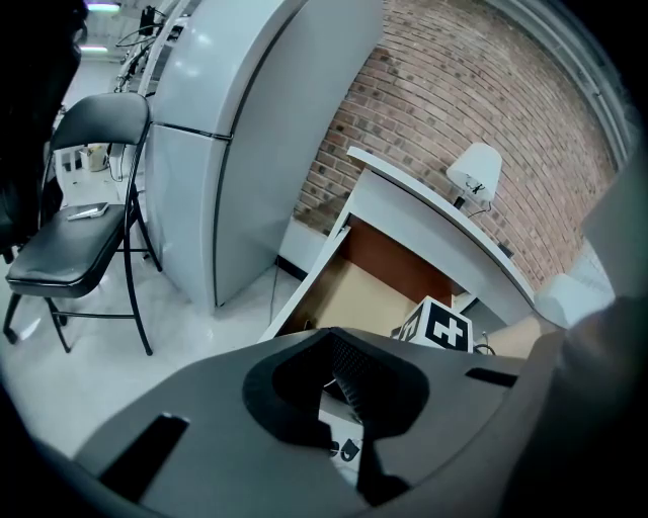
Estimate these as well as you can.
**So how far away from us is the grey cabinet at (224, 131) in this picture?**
226 mm

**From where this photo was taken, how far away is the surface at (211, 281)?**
468 mm

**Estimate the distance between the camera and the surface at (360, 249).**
333 mm

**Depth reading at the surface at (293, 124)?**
396 mm

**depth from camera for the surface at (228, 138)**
248 mm

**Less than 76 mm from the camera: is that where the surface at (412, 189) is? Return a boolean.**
false

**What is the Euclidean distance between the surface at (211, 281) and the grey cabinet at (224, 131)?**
464 mm

